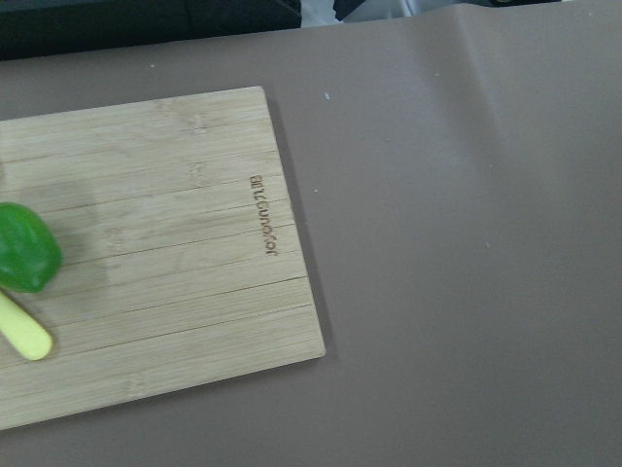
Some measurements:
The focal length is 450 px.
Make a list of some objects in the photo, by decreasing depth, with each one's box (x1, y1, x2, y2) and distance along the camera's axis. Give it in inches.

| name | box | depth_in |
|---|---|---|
| wooden cutting board | [0, 88, 325, 429] | 14.4 |
| yellow knife handle | [0, 291, 52, 360] | 12.8 |
| green bell pepper | [0, 202, 62, 293] | 12.2 |

